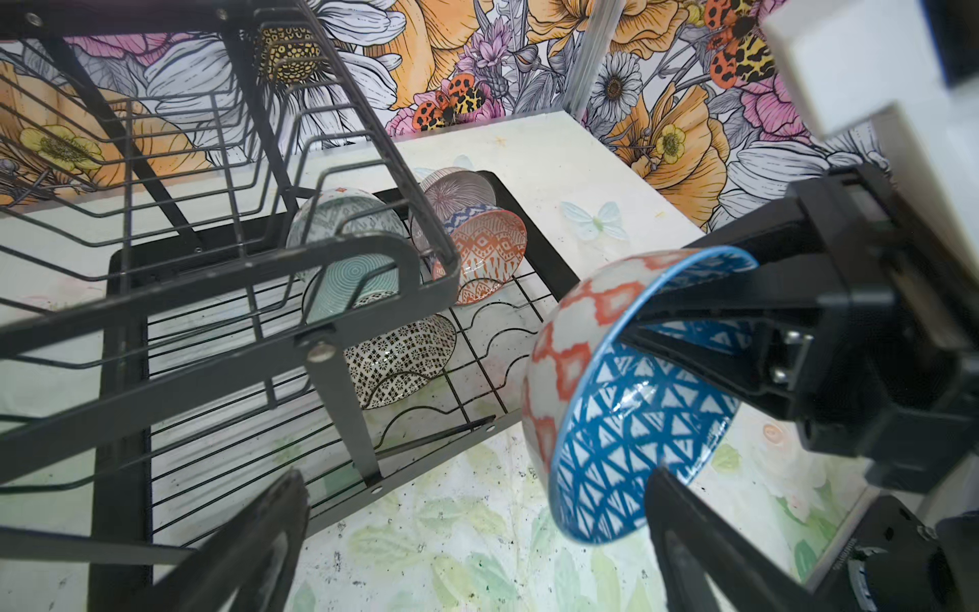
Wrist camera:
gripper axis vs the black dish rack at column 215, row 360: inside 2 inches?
no
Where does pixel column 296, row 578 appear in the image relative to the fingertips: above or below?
below
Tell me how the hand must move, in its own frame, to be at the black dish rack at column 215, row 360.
2.8 inches to the left; 1.2 inches up; 0.6 inches forward
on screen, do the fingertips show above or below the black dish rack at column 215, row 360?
below
